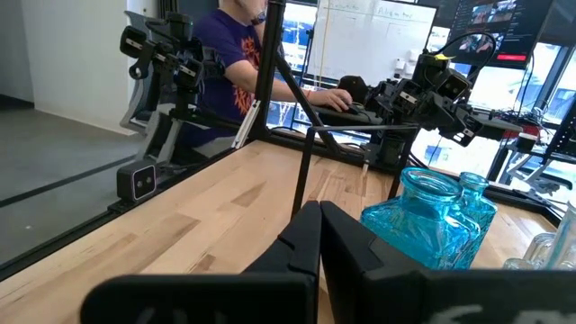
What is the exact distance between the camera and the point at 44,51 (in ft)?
9.76

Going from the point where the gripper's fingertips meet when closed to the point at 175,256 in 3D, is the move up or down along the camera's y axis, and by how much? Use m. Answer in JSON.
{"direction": "down", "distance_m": 0.092}

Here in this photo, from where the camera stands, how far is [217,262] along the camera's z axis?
343 mm

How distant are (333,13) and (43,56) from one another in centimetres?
305.4

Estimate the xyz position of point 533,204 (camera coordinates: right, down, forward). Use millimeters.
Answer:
(561, 100, 680)

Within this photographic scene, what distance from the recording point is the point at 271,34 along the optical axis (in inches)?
28.67

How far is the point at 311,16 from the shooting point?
327.0cm

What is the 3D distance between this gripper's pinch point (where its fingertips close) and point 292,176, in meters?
0.51

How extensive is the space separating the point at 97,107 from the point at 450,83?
3.47m

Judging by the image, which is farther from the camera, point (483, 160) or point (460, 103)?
point (483, 160)

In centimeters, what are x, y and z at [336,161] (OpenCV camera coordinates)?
(11.1, -0.2, 76.8)

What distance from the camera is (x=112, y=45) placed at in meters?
2.77

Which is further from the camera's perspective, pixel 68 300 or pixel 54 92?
pixel 54 92

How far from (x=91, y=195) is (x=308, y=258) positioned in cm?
228.6

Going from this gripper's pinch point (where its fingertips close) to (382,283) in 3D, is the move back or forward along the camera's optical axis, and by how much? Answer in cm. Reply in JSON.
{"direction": "back", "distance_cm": 5.8}

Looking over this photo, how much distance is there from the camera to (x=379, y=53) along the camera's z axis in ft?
10.26

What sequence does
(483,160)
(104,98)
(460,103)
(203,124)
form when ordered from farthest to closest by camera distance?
1. (104,98)
2. (483,160)
3. (203,124)
4. (460,103)

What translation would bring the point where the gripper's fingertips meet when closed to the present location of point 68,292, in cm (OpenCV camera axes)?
(-22.1, 10.3, 16.2)

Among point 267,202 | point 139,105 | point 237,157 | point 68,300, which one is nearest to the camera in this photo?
point 68,300

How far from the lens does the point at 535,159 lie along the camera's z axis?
2.45m

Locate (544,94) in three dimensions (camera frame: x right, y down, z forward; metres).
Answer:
(2.487, -0.675, 2.873)

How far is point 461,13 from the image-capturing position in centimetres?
132.7

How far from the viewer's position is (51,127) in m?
2.87

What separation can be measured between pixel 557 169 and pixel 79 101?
182.33 inches

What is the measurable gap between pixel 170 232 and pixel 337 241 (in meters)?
0.35

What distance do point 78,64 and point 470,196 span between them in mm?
3673
